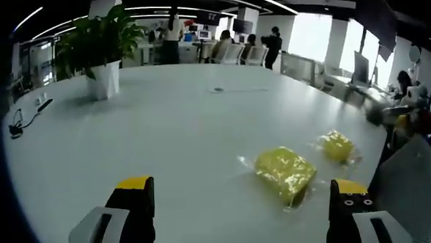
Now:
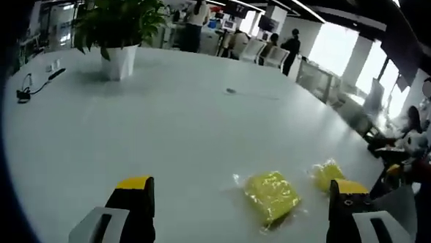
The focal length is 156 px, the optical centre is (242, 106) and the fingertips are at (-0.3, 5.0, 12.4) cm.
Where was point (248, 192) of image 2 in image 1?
[260, 171]
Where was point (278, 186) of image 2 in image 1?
[289, 161]
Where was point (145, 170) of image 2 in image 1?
[144, 174]
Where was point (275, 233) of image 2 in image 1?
[298, 209]
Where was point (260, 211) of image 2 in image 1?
[277, 187]
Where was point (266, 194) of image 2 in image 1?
[278, 170]
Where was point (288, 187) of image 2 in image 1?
[299, 160]
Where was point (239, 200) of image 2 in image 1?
[251, 182]
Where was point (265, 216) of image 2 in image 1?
[285, 191]
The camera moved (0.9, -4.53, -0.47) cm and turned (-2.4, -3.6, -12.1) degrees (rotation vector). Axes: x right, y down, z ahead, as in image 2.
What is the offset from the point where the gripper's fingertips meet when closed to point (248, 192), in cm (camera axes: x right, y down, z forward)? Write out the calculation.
Match in image 1: (260, 171)
Lens distortion: too large to triangulate
Depth ≈ 23.2 cm
Right of the camera ≈ 1.0 cm
Down from the camera ≈ 14.4 cm
From the fingertips = (right, down, depth) - fingertips = (1.0, 14.4, 23.2) - (-0.3, 5.0, 12.4) = (1.3, 9.4, 10.8) cm
Is that point where the fingertips would close? no
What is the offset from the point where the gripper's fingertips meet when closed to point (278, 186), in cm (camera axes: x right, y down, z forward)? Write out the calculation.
Match in image 1: (289, 161)
Lens distortion: too large to triangulate
Depth ≈ 24.5 cm
Right of the camera ≈ 6.5 cm
Down from the camera ≈ 14.2 cm
From the fingertips = (right, down, depth) - fingertips = (6.5, 14.2, 24.5) - (-0.3, 5.0, 12.4) = (6.8, 9.2, 12.1) cm
Is that point where the fingertips would close? no
